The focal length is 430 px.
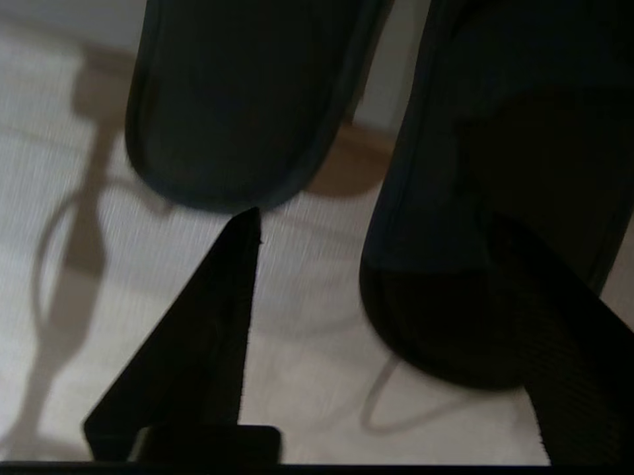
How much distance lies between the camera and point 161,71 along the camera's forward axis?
148 mm

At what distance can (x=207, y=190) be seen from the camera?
0.483 feet

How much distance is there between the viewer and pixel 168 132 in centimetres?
14.7

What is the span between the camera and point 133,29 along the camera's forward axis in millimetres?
238

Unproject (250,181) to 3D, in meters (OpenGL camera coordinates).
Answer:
(-0.022, 0.019, -0.145)

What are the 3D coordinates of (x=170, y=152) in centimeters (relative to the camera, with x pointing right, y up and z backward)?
(-4.9, 2.9, -14.7)

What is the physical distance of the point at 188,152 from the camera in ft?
0.479

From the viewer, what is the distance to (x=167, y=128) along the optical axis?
5.77 inches

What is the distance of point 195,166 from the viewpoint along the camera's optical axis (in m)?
0.146

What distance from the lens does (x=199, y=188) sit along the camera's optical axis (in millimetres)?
147

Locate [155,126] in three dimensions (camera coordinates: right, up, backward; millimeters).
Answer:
(-54, 37, -147)

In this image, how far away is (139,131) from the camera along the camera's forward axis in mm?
150
